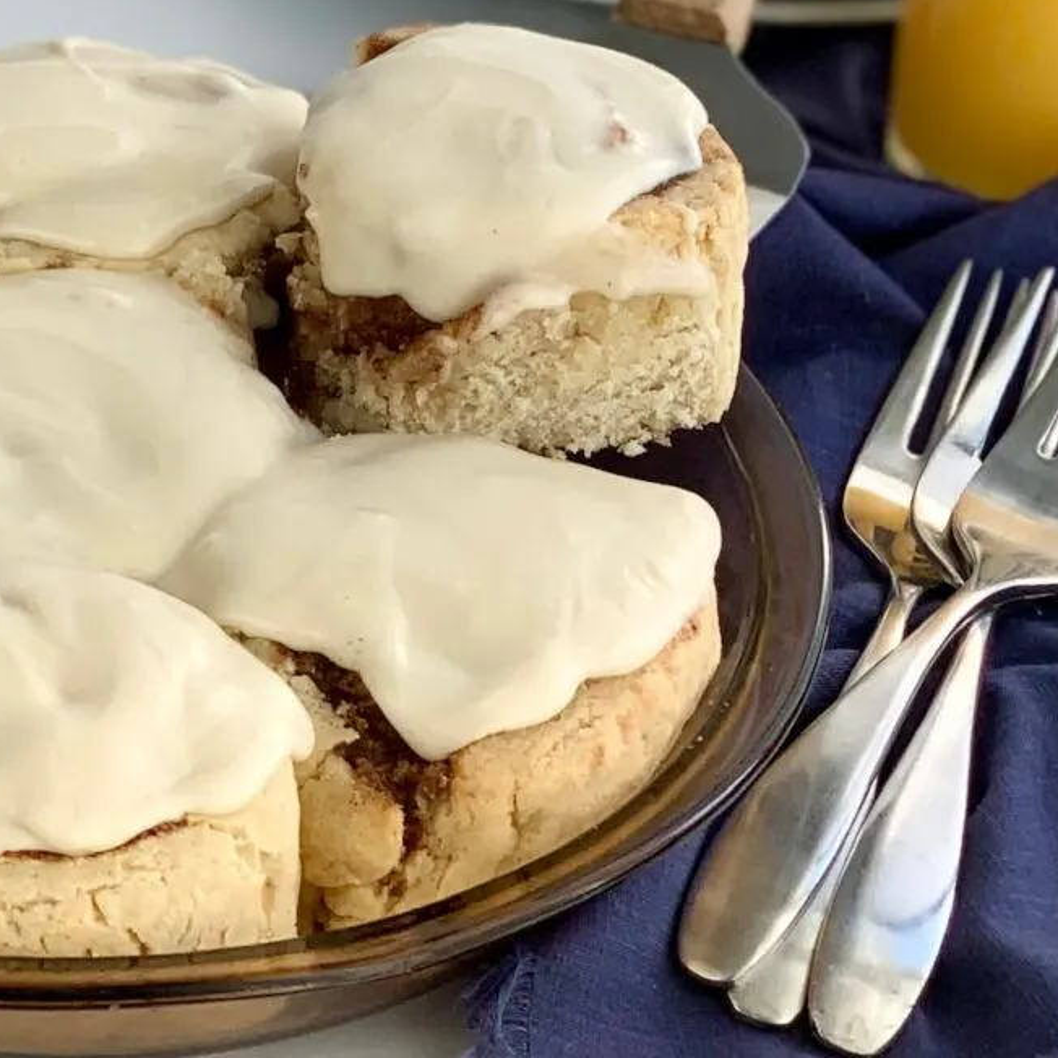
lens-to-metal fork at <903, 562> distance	0.539 m
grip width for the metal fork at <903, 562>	0.022 m
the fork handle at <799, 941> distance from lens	0.445 m
